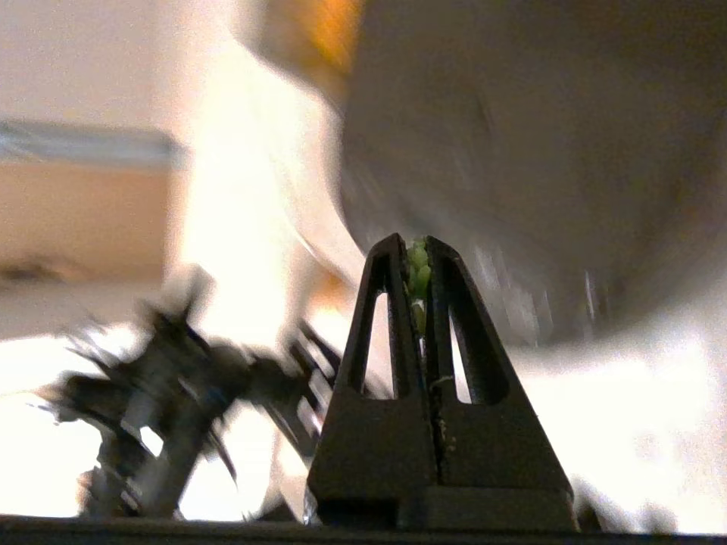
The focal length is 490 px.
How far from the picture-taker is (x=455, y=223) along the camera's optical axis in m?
0.284

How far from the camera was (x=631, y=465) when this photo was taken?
1.297 feet

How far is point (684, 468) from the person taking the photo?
0.365 m

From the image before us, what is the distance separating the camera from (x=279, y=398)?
72.0 cm

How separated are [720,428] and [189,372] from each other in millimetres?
559

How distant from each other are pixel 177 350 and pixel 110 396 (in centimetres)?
10.0

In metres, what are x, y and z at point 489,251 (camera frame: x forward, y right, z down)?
(0.269, 0.070, -0.012)

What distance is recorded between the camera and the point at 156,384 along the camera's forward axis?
24.47 inches

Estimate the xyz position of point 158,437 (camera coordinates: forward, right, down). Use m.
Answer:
(0.622, -0.261, 0.211)

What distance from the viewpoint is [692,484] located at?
36.3 cm

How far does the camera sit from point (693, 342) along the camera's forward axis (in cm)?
35.4

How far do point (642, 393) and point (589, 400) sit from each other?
0.048m

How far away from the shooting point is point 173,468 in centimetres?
62.4

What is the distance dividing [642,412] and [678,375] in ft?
0.141

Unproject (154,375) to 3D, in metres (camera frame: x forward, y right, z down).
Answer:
(0.622, -0.265, 0.131)

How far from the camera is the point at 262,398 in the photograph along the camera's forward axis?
2.305ft
